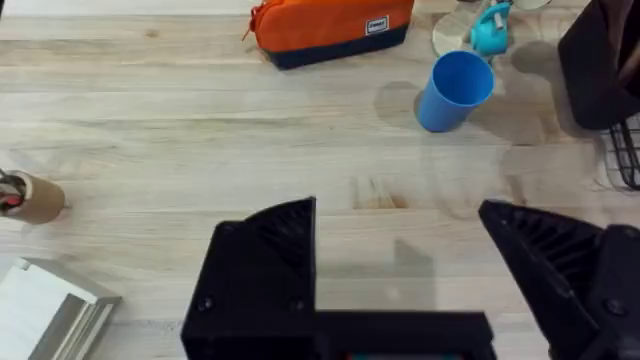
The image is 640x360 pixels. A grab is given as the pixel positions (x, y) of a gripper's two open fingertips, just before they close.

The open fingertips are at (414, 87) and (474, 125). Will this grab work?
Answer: Yes

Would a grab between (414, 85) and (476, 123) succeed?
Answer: Yes

